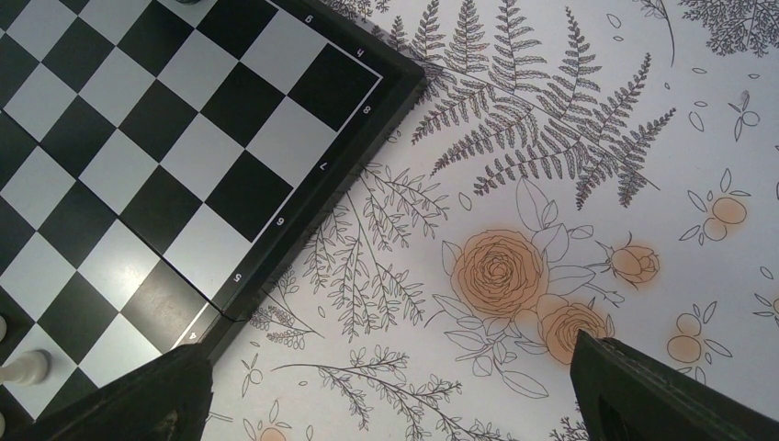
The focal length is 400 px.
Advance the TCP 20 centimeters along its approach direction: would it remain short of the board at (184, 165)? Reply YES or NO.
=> NO
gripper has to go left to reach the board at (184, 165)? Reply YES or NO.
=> YES
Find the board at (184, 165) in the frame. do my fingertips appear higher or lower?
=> lower
